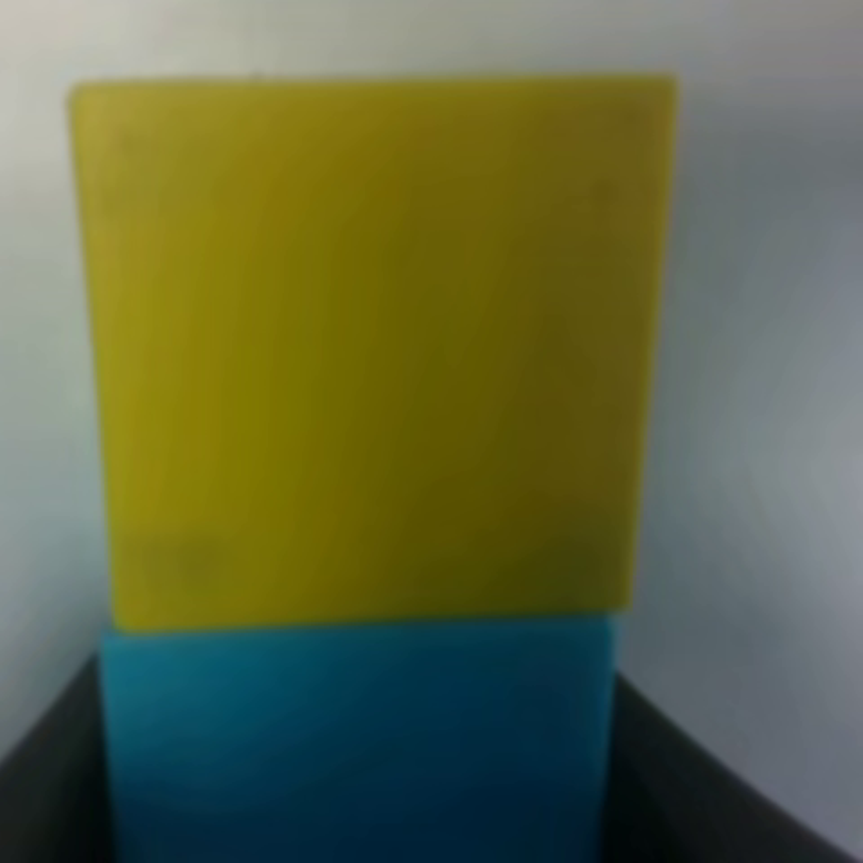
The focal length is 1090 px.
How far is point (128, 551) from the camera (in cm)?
9.1
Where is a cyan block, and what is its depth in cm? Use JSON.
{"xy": [358, 741], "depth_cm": 9.7}
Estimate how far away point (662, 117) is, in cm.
8.5
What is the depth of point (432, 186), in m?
0.08
